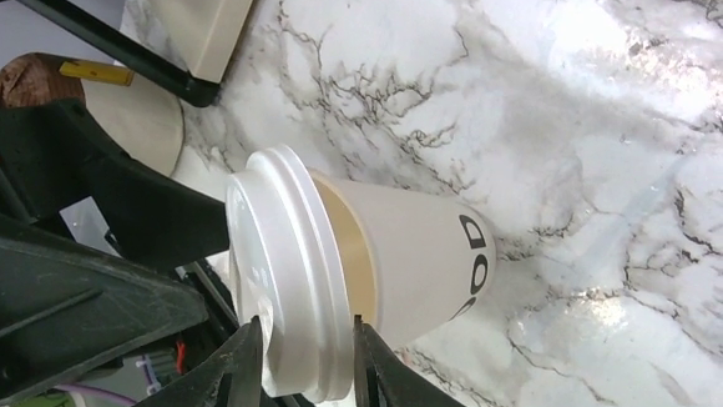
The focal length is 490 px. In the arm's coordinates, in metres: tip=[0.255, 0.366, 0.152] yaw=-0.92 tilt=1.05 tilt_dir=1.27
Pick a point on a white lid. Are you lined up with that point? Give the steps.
White lid: pixel (287, 275)
Spot straight below the gripper: (310, 332)
Offset right in the image ~ -0.004 m
Offset up in the image ~ 0.018 m
Image right, in the arm's axes = (cos(yaw), sin(yaw)) = (cos(-0.92), sin(-0.92)) = (0.606, -0.796)
Image up, in the arm's axes = (-sin(yaw), cos(yaw)) = (0.796, 0.606)
Move = offset right * image right + offset up * image up = -0.004 * (0.606, -0.796) + 0.018 * (0.796, 0.606) = (0.012, 0.014) m
Goal = tip + move = (0.255, 0.366) + (0.012, 0.014) = (0.267, 0.380) m
Length of the move = sqrt(0.012**2 + 0.014**2) = 0.018 m
Lined up (within 0.02 m)? 0.018 < 0.02, so yes
